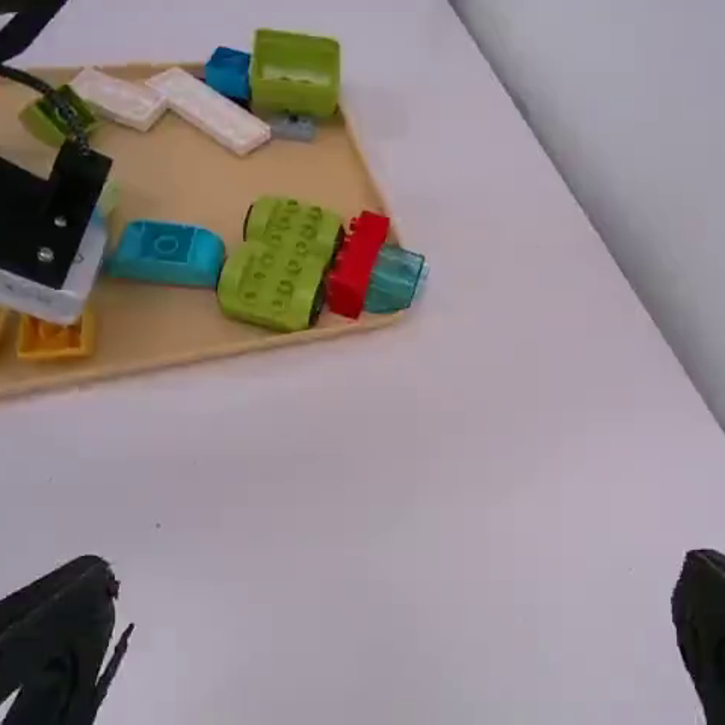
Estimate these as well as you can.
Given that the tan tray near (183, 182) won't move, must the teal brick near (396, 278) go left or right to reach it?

left

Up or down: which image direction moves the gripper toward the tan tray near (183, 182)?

up

